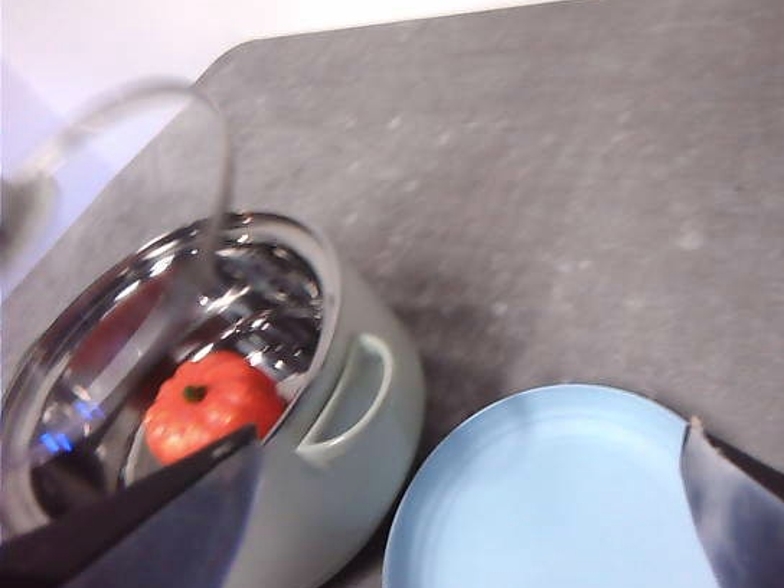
Horizontally, the orange-red pumpkin is offset from the gripper to the left.
Laterally, the plate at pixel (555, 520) lies away from the gripper tips by 5cm right.
The depth of the plate is 38cm.
The along-axis distance from the fingertips to the orange-red pumpkin works out to 22cm.
